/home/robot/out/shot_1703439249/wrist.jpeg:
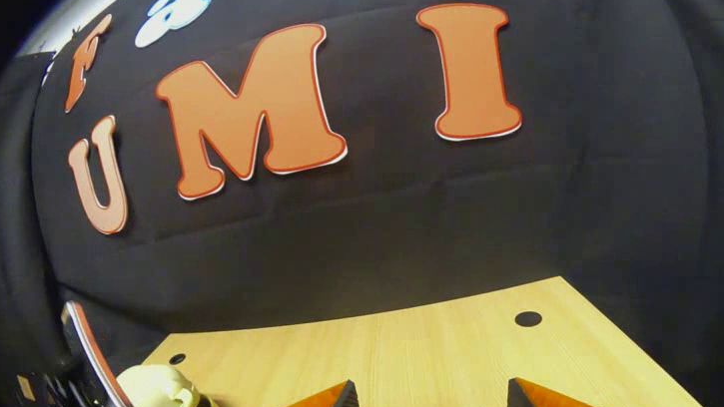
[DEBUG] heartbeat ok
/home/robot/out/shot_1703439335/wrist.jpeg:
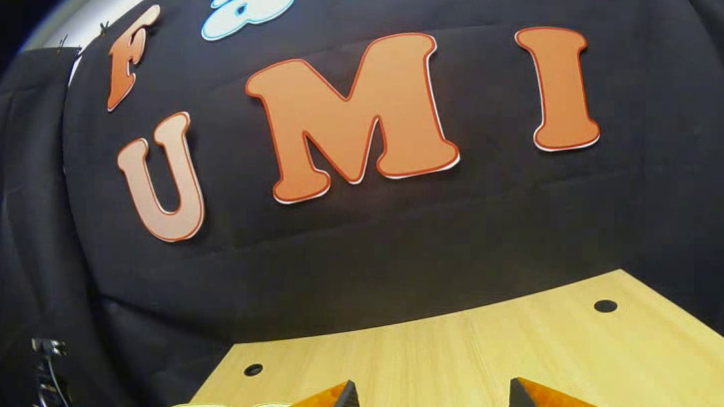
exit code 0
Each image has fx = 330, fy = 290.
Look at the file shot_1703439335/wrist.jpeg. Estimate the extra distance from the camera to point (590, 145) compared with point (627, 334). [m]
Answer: 0.141 m
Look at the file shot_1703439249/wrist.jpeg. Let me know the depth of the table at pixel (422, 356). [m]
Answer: 0.495 m
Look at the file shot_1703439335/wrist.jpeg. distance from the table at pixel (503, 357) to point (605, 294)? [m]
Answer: 0.318 m
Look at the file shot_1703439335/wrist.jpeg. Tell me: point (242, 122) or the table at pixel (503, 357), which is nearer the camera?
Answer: the table at pixel (503, 357)
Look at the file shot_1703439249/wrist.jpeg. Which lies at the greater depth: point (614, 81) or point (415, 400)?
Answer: point (614, 81)
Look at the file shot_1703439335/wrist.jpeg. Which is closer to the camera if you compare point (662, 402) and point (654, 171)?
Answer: point (662, 402)
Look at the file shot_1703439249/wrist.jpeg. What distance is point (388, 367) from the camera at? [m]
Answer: 0.490 m
